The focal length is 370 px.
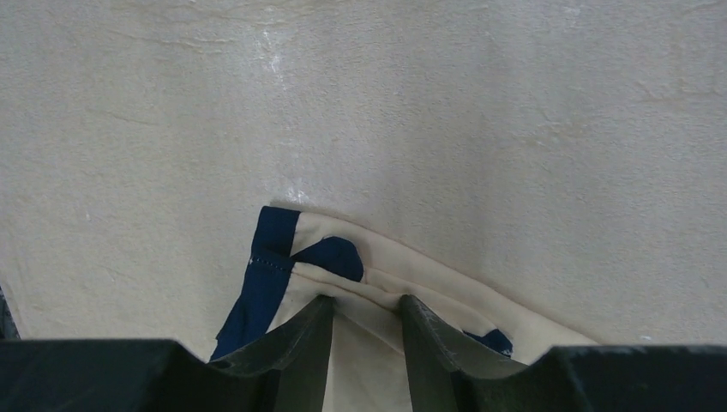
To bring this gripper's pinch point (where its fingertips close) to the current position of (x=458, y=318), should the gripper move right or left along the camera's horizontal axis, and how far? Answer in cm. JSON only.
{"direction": "right", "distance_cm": 3.8}

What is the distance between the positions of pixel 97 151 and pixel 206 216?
2.20 inches

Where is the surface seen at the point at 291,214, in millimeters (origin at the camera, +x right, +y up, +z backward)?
(-32, -1, -152)

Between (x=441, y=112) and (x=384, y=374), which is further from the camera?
(x=384, y=374)

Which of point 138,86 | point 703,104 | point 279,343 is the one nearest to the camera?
point 279,343

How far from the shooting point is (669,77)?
0.409 feet

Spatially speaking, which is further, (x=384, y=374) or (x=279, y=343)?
(x=384, y=374)

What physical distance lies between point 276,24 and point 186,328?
141 mm

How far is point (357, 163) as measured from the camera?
14.6 cm

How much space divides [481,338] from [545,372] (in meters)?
0.121

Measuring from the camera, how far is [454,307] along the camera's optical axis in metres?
0.151

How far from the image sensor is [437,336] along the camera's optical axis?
93 mm

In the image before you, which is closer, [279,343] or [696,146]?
[279,343]

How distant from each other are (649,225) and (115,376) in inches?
6.45

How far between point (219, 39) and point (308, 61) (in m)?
0.036

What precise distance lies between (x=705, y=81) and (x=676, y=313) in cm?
8.6

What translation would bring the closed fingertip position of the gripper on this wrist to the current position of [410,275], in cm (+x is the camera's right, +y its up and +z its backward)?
(1.9, 1.0, -0.6)

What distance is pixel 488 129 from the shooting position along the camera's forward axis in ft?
0.448

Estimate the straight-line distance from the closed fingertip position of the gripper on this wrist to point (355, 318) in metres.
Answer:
0.012

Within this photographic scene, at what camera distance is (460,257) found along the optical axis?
0.149m

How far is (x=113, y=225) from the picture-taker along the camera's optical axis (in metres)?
0.168

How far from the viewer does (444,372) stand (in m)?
0.071

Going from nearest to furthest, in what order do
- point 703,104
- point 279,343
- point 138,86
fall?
1. point 279,343
2. point 703,104
3. point 138,86

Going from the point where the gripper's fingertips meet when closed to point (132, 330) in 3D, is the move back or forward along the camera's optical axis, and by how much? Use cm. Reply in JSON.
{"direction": "forward", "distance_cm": 3.5}

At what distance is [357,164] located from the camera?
14.6cm

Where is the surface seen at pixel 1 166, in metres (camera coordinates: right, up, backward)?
(-0.169, 0.020, -0.169)

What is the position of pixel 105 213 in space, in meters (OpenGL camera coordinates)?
(-0.120, -0.001, -0.167)
